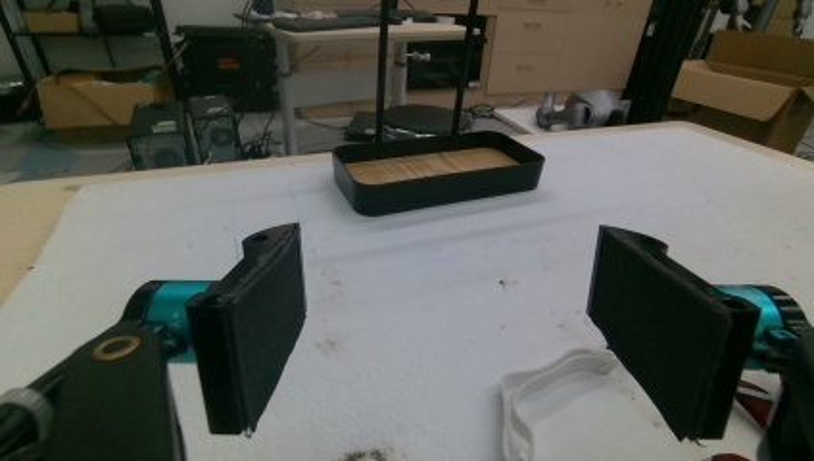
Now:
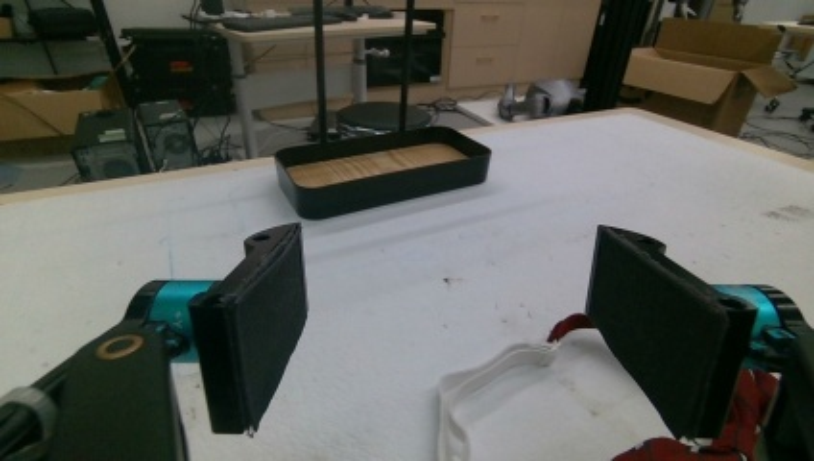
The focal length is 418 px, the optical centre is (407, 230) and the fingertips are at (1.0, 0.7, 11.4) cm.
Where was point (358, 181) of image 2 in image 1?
[412, 181]
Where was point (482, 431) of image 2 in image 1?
[545, 431]
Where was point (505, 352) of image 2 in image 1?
[566, 356]
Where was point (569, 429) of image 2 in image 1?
[631, 437]
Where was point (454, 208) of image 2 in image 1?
[506, 213]
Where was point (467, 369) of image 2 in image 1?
[528, 370]
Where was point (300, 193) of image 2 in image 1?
[358, 189]
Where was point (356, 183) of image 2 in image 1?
[410, 183]
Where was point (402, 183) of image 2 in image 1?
[454, 185]
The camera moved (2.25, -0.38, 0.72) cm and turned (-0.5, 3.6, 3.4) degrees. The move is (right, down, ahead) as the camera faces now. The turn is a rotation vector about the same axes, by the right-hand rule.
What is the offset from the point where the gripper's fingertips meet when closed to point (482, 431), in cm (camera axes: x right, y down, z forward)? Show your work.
Match in image 1: (545, 431)
Lens distortion: small
Corrected for the turn = (545, 431) rotated by (0.5, -3.6, -3.4) degrees = (527, 415)
Shift in x = 527 - 482 = 45 px
Pixels from centre = 527 - 407 = 120 px
Depth = (focal length * move right - pixels from centre * move ahead) / shift = (418 * 2.25 - 120 * 0.72) / 45 = (940.5 - 86.4) / 45 = 854.1 / 45 = 19.0 cm
Right of the camera = (x - centre x) * depth / focal length = (482 - 407) * 19.0 / 418 = 3.4 cm
Down from the camera = (y - centre y) * depth / focal length = (431 - 230) * 19.0 / 418 = 9.1 cm
Offset = (right, down, depth) - fingertips = (3.4, 9.1, 19.0) - (1.0, 0.7, 11.4) = (2.4, 8.4, 7.6) cm
Between the fingers? no
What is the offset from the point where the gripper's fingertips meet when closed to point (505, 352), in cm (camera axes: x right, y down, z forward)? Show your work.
Match in image 1: (566, 356)
Lens distortion: small
Corrected for the turn = (566, 356) rotated by (0.5, -3.6, -3.4) degrees = (543, 341)
Shift in x = 543 - 505 = 38 px
Pixels from centre = 543 - 407 = 136 px
Depth = (focal length * move right - pixels from centre * move ahead) / shift = (418 * 2.25 - 136 * 0.72) / 38 = (940.5 - 97.92) / 38 = 842.58 / 38 = 22.2 cm
Right of the camera = (x - centre x) * depth / focal length = (505 - 407) * 22.2 / 418 = 5.2 cm
Down from the camera = (y - centre y) * depth / focal length = (352 - 230) * 22.2 / 418 = 6.5 cm
Offset = (right, down, depth) - fingertips = (5.2, 6.5, 22.2) - (1.0, 0.7, 11.4) = (4.2, 5.8, 10.8) cm
Between the fingers? no
